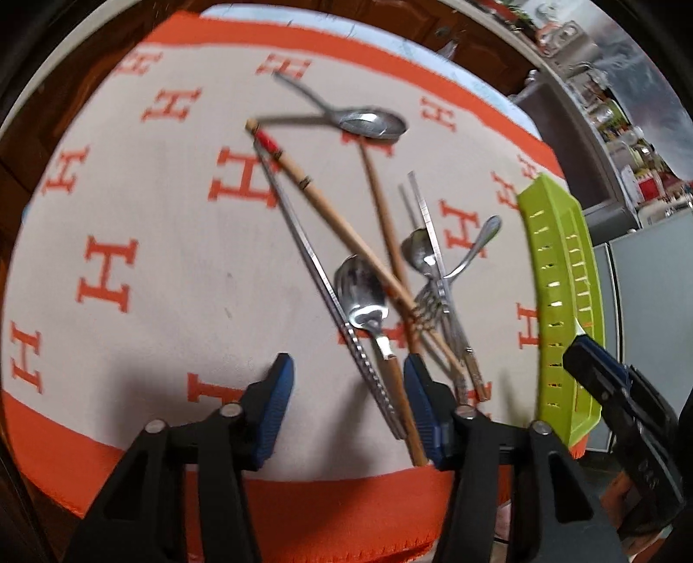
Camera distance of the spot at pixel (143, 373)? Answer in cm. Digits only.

11.5

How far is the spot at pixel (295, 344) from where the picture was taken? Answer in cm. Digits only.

14.8

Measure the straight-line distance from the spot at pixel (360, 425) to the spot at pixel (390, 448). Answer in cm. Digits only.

2.9

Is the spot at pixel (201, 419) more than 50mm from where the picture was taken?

yes

